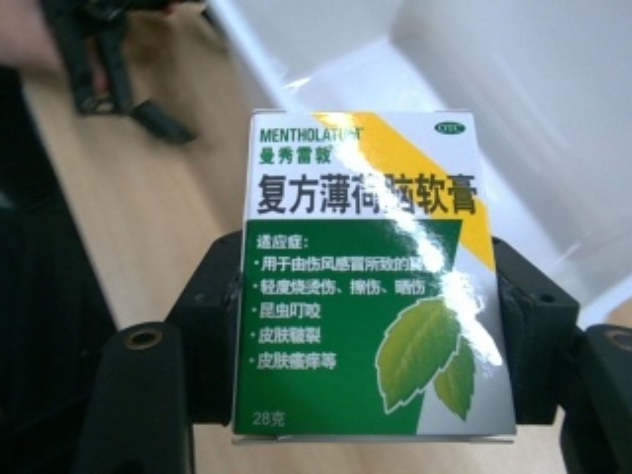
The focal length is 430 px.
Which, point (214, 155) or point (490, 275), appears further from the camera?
point (214, 155)

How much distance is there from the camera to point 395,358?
7.6 centimetres

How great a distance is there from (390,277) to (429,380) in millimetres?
19

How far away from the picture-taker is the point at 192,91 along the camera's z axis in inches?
12.91

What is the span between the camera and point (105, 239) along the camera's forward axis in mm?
289

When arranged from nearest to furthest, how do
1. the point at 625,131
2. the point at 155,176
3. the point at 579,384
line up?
the point at 579,384 < the point at 625,131 < the point at 155,176

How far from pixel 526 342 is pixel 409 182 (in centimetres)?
3.7

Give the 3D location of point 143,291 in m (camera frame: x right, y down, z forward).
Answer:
(-0.112, 0.035, 0.277)

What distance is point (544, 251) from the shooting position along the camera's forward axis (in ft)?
0.926

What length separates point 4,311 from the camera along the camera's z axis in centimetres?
29.9

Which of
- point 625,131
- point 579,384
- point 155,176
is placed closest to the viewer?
point 579,384

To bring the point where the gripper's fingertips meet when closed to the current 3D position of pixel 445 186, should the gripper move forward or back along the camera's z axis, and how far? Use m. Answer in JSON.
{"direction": "back", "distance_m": 0.025}

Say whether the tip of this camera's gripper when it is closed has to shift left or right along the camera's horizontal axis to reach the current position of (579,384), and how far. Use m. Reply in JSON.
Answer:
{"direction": "right", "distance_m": 0.033}

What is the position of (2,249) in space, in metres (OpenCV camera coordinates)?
(-0.236, 0.010, 0.322)

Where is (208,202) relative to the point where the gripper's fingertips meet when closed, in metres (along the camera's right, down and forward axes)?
(-0.083, -0.030, 0.184)

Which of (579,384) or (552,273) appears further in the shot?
(552,273)

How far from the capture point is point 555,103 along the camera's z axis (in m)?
0.282

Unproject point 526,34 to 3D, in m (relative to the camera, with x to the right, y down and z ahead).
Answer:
(0.138, -0.132, 0.278)

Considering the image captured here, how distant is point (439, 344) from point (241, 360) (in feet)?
0.116

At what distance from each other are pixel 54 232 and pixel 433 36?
1.121ft

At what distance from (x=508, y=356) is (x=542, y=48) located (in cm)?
26.9

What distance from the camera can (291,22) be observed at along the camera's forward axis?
0.290m

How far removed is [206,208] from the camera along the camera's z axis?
0.295m

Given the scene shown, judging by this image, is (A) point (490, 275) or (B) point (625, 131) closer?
(A) point (490, 275)

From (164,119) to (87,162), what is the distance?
0.242ft

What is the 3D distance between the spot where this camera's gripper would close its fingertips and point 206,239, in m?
0.194

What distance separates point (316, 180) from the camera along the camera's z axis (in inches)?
3.45
